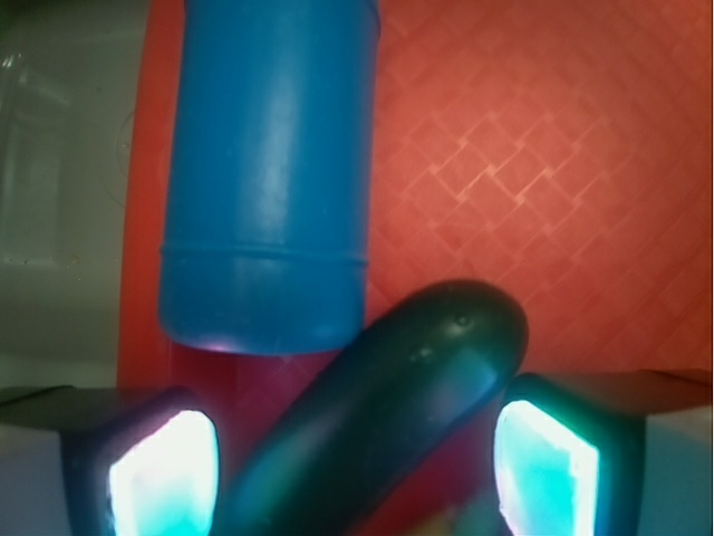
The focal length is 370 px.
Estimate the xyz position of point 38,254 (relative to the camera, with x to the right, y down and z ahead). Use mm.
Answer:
(-88, -6, 102)

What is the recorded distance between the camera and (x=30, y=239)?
0.10 m

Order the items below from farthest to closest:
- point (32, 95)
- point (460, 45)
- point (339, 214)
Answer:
1. point (32, 95)
2. point (460, 45)
3. point (339, 214)

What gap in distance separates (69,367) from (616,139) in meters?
0.15

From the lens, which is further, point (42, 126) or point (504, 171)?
point (42, 126)

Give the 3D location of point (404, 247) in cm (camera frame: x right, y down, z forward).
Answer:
(1.5, -0.6, 8.3)

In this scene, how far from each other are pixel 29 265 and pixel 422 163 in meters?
0.12

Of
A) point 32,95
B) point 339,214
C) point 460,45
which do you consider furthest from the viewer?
point 32,95

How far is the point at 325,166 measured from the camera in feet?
0.20

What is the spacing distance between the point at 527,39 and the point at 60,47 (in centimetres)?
13.1

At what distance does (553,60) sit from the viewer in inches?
3.13

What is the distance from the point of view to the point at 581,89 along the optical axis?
0.08m

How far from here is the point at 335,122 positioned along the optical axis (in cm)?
6.1

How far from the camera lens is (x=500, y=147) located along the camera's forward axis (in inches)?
3.20

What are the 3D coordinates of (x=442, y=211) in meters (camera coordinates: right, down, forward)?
(0.023, -0.014, 0.083)

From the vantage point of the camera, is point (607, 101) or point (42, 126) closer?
point (607, 101)

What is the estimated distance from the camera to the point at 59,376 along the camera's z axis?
10.0cm

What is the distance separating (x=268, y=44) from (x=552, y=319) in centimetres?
7.8

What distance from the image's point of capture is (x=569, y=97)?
7.9 centimetres

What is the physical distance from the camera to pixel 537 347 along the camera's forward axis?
0.260ft

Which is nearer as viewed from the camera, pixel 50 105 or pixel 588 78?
pixel 588 78

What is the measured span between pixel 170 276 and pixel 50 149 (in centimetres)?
7.9
